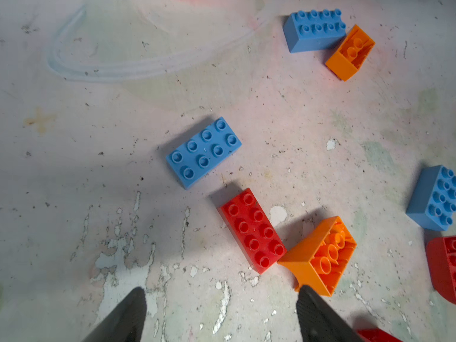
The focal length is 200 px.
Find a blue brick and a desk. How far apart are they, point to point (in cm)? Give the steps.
Blue brick: pixel (202, 153), depth ~ 17.7 cm
Desk: pixel (65, 170), depth ~ 16.9 cm
Gap in the image plane ~ 11.6 cm
Depth gap = 17.7 - 16.9 = 0.8 cm
Distance = sqrt(gap in the image plane**2 + depth gap**2) = sqrt(11.6**2 + 0.8**2) = 11.6 cm
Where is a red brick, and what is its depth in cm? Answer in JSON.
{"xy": [253, 231], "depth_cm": 17.4}
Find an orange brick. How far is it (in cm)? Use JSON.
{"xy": [321, 257], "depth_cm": 17.0}
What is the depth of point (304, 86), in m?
0.231
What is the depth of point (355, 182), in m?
0.224
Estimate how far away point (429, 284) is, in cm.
22.2
